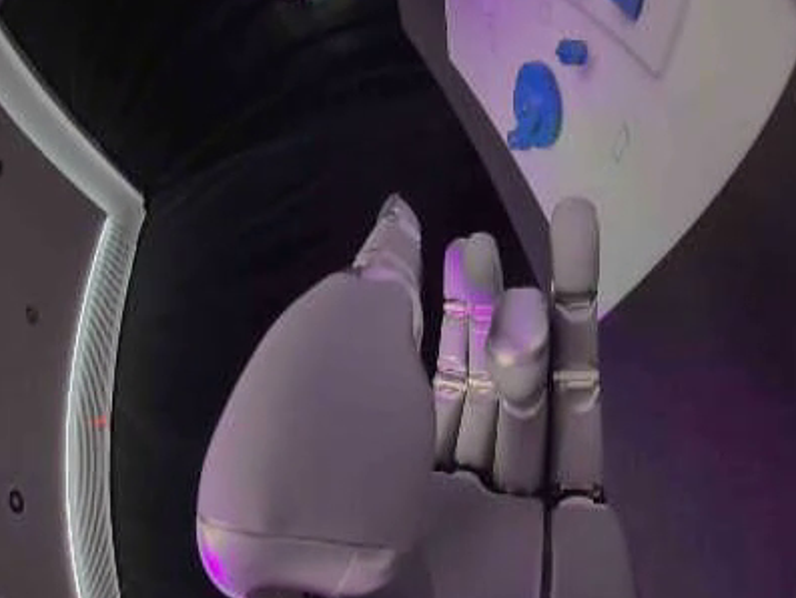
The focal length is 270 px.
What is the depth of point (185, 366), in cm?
75.5
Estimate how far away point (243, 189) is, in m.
0.90
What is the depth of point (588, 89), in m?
0.13
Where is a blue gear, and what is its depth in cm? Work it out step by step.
Location: (532, 103)
Endpoints: (532, 148), (543, 64)
Span in the image = sqrt((543 - 532)^2 + (148 - 64)^2) = 85 px
Real span ≈ 5.8 cm
Distance from the camera = focal length * real span / span in the image = 270 * 5.8 / 85 = 18.4 cm
